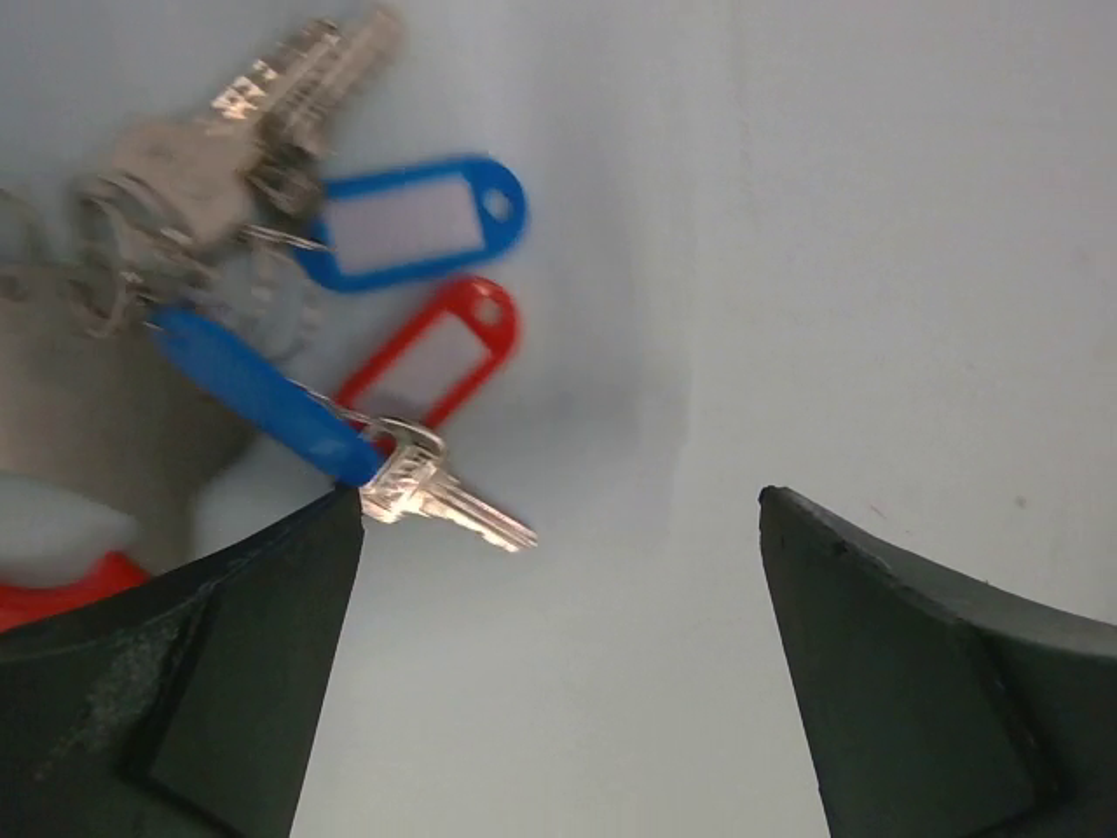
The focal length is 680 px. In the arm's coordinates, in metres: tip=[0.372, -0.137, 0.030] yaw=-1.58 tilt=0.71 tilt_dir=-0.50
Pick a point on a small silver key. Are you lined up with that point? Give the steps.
Small silver key: pixel (445, 501)
Where the gripper would land, going straight down: (526, 475)
Gap right in the image ≈ -0.021 m
Gap up in the image ≈ -0.003 m
Image right, in the arm's axes = (cos(yaw), sin(yaw)) = (cos(-1.58), sin(-1.58)) = (-0.009, -1.000)
Image up, in the arm's axes = (-sin(yaw), cos(yaw)) = (1.000, -0.009)
Move = gap right × image right + gap up × image up = -0.021 × (-0.009, -1.000) + (-0.003) × (1.000, -0.009) = (-0.003, 0.021) m
Target = tip + move = (0.372, -0.137) + (-0.003, 0.021) = (0.369, -0.116) m
Length of the move = √((-0.003)² + 0.021²) = 0.021 m
Lined up (within 0.02 m)? 0.021 ≥ 0.02, so no
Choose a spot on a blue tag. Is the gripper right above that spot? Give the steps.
Blue tag: pixel (411, 222)
Where the gripper would land, going straight down: (526, 475)
Gap right in the image ≈ -0.025 m
Gap up in the image ≈ 0.060 m
Image right, in the arm's axes = (cos(yaw), sin(yaw)) = (cos(-1.58), sin(-1.58)) = (-0.009, -1.000)
Image up, in the arm's axes = (-sin(yaw), cos(yaw)) = (1.000, -0.009)
Move = gap right × image right + gap up × image up = -0.025 × (-0.009, -1.000) + 0.060 × (1.000, -0.009) = (0.060, 0.024) m
Target = tip + move = (0.372, -0.137) + (0.060, 0.024) = (0.432, -0.113) m
Length of the move = √(0.060² + 0.024²) = 0.065 m
Lined up (within 0.02 m)? 0.065 ≥ 0.02, so no
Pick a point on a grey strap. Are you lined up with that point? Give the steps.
Grey strap: pixel (96, 419)
Where the gripper would land, going straight down: (526, 475)
Gap right in the image ≈ -0.086 m
Gap up in the image ≈ 0.025 m
Image right, in the arm's axes = (cos(yaw), sin(yaw)) = (cos(-1.58), sin(-1.58)) = (-0.009, -1.000)
Image up, in the arm's axes = (-sin(yaw), cos(yaw)) = (1.000, -0.009)
Move = gap right × image right + gap up × image up = -0.086 × (-0.009, -1.000) + 0.025 × (1.000, -0.009) = (0.026, 0.086) m
Target = tip + move = (0.372, -0.137) + (0.026, 0.086) = (0.398, -0.051) m
Length of the move = √(0.026² + 0.086²) = 0.090 m
Lined up (within 0.02 m)? 0.090 ≥ 0.02, so no
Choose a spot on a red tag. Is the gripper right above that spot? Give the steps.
Red tag: pixel (431, 358)
Where the gripper would land, going straight down: (526, 475)
Gap right in the image ≈ -0.022 m
Gap up in the image ≈ 0.032 m
Image right, in the arm's axes = (cos(yaw), sin(yaw)) = (cos(-1.58), sin(-1.58)) = (-0.009, -1.000)
Image up, in the arm's axes = (-sin(yaw), cos(yaw)) = (1.000, -0.009)
Move = gap right × image right + gap up × image up = -0.022 × (-0.009, -1.000) + 0.032 × (1.000, -0.009) = (0.032, 0.022) m
Target = tip + move = (0.372, -0.137) + (0.032, 0.022) = (0.404, -0.115) m
Length of the move = √(0.032² + 0.022²) = 0.039 m
Lined up (within 0.02 m)? 0.039 ≥ 0.02, so no
